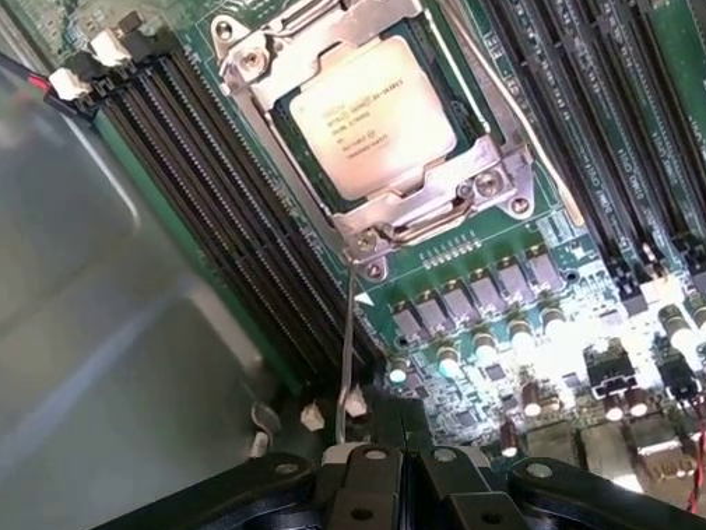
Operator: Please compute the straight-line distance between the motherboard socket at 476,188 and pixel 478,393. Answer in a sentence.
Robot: They're about 8.9 cm apart.
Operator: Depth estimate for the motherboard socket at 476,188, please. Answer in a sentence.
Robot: Its depth is about 17.7 cm.
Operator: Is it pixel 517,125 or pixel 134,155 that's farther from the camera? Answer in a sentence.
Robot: Pixel 134,155 is farther.
